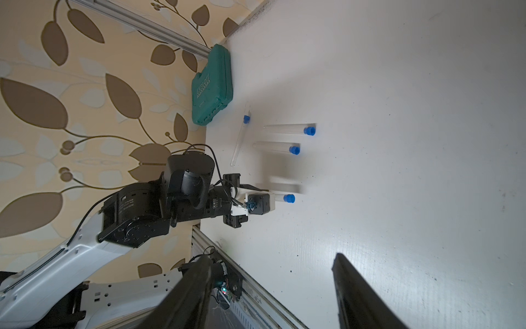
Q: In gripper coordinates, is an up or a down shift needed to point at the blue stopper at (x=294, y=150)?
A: down
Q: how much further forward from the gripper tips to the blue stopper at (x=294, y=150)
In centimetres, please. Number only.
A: 28.9
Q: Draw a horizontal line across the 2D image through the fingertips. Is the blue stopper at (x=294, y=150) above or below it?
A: above
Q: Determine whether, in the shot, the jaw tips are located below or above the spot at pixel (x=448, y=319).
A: above
